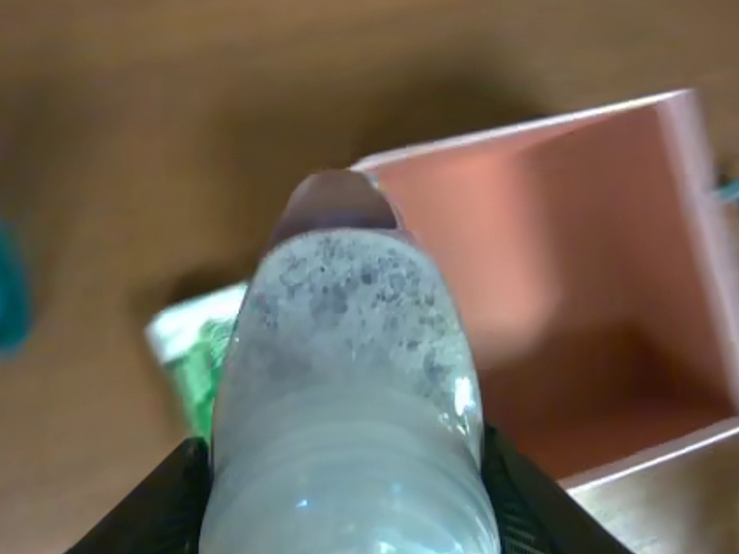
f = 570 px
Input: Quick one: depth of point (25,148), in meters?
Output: It's roughly 0.334 m from the lens.
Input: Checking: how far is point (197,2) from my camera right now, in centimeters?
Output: Roughly 35.7 cm.
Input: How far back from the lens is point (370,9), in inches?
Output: Its depth is about 14.9 in.
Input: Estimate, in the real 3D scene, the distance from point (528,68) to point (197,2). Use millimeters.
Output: Approximately 229 mm.
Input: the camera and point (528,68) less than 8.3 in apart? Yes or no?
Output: no
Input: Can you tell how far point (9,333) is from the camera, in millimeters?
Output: Around 309 mm.
